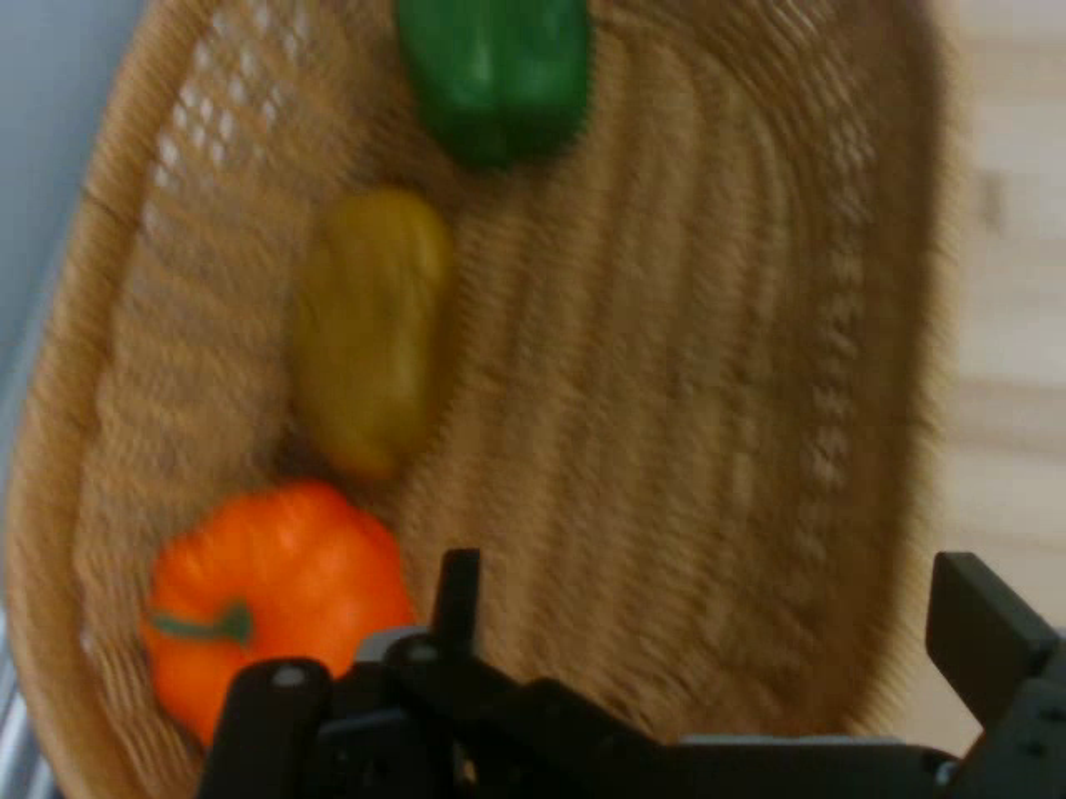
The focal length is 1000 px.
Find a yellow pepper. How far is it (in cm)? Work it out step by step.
Pixel: (370, 333)
Opposite edges: (355, 476), (381, 186)
Size in pixels = sqrt((381 - 355)**2 + (476 - 186)**2) = 291 px
Physical size ~ 9.3 cm
Distance = focal length * physical size / size in pixels = 1000 * 9.3 / 291 = 32.0 cm
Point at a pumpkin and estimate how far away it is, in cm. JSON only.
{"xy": [275, 601], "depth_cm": 29.8}
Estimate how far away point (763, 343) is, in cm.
33.4
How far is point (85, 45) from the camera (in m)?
0.465
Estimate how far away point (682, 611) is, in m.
0.320
